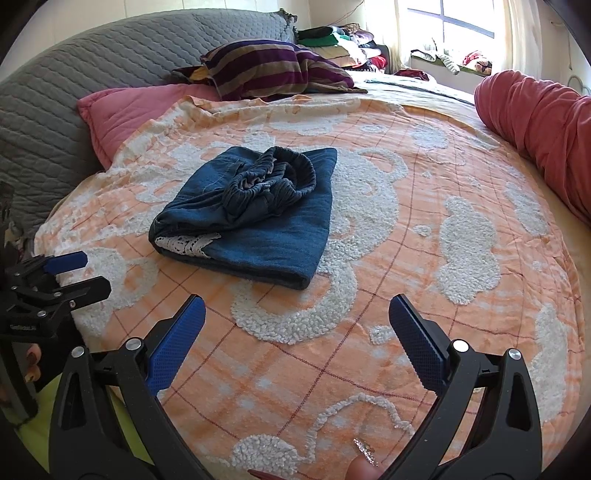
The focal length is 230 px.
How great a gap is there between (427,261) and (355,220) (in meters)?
0.093

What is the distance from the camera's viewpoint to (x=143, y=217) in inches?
11.92

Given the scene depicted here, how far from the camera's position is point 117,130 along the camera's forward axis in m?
0.459

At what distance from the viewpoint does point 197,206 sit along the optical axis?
8.65 inches

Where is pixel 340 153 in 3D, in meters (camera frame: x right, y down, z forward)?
(0.080, -0.146, 0.376)

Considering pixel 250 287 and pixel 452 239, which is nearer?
pixel 250 287

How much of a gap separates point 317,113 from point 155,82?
0.685 metres

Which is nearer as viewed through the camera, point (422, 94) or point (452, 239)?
point (452, 239)

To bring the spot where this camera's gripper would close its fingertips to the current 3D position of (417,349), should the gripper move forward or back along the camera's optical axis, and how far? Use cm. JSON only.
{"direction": "back", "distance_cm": 5.6}

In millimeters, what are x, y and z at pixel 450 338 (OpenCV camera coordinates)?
(126, 83, 138)

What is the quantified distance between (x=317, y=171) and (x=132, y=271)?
26.5cm

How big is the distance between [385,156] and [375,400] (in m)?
0.369

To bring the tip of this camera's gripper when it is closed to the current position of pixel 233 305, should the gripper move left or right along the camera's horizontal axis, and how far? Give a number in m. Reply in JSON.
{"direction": "left", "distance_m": 0.054}

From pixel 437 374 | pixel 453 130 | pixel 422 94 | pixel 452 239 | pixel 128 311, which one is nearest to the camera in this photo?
pixel 437 374

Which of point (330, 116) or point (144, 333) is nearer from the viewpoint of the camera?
point (144, 333)

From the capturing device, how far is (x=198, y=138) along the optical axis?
0.526m

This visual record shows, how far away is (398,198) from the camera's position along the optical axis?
282 millimetres

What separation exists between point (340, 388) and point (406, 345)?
0.235 ft

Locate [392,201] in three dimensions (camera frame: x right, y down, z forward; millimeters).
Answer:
(129, -46, 277)

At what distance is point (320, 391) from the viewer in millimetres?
127

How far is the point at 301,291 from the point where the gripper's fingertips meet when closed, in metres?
0.059

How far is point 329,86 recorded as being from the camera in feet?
2.346

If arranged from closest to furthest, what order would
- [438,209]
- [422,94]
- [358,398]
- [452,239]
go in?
[358,398]
[452,239]
[438,209]
[422,94]

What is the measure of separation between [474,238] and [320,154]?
0.787ft

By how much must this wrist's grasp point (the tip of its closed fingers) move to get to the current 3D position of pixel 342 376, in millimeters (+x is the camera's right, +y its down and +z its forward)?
(32, 60, 4)

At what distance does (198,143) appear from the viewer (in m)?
0.495

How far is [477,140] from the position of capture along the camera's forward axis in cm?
40.3
